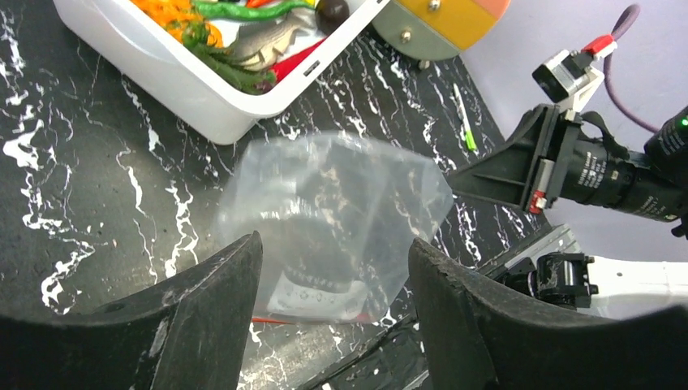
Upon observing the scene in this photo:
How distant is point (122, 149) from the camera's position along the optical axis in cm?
40.8

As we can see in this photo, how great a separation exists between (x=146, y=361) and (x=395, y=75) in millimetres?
707

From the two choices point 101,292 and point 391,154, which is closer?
point 391,154

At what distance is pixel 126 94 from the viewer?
43.2 centimetres

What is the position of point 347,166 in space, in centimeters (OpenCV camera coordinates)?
(0.8, -2.5, 27.4)

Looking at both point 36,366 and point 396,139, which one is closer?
point 36,366

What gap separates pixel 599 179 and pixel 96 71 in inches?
21.89

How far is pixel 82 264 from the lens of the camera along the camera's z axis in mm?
353

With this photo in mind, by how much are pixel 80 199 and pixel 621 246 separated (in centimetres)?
94.9

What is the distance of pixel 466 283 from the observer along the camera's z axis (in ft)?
0.299

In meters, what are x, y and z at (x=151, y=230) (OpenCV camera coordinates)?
(-0.211, 0.036, 0.394)

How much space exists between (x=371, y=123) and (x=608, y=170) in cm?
37.9

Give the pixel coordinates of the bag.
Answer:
(333, 203)

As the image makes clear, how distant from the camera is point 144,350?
0.063 meters

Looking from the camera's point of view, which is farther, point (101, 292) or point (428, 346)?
point (101, 292)

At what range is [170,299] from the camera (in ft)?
0.266

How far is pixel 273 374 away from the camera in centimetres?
40.4

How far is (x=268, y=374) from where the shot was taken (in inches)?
15.80
